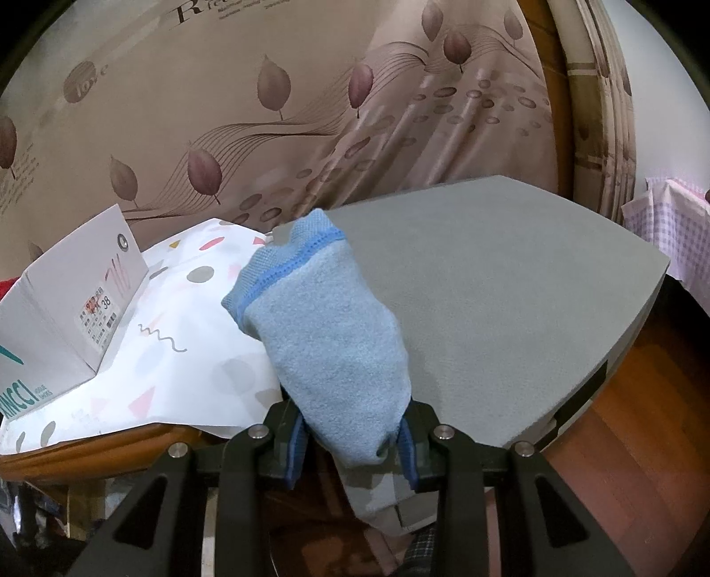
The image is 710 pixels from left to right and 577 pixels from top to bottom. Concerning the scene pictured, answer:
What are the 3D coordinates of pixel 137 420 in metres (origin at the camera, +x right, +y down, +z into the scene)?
(-0.125, 0.067, 0.113)

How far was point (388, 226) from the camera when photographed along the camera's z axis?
321mm

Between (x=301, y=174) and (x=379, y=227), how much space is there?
0.196 meters

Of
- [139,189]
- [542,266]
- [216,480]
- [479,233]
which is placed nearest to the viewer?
[216,480]

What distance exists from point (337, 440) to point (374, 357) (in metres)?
0.031

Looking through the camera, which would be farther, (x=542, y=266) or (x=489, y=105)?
(x=489, y=105)

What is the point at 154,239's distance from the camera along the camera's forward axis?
15.88 inches

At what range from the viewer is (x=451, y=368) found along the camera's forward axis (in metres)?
0.151

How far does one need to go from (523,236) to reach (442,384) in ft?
0.722

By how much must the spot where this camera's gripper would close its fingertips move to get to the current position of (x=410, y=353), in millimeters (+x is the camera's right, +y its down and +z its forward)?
(37, -6, 37)

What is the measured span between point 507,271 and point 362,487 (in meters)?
0.206

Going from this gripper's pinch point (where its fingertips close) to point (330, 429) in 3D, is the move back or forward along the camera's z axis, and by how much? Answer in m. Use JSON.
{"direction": "back", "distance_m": 0.045}

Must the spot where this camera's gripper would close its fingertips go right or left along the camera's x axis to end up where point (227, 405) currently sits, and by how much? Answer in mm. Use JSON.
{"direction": "left", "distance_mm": 74}

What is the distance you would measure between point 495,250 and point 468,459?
235 mm

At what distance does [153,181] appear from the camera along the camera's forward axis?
1.089 feet

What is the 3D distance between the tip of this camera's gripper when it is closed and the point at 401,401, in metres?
0.044

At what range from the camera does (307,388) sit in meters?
0.085

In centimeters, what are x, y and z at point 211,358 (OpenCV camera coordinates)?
(-9.5, 3.6, 16.9)

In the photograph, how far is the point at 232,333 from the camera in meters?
0.196

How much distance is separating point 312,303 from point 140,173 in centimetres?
46.0

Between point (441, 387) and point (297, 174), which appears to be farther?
point (297, 174)

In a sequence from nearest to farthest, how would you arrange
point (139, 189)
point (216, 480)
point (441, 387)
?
point (216, 480) → point (441, 387) → point (139, 189)

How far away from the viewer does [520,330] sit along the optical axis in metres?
0.160

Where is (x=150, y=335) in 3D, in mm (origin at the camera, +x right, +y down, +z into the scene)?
(-163, 24, 179)

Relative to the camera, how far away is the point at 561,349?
0.140 metres

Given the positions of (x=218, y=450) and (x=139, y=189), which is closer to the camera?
(x=218, y=450)

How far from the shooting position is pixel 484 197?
0.362m
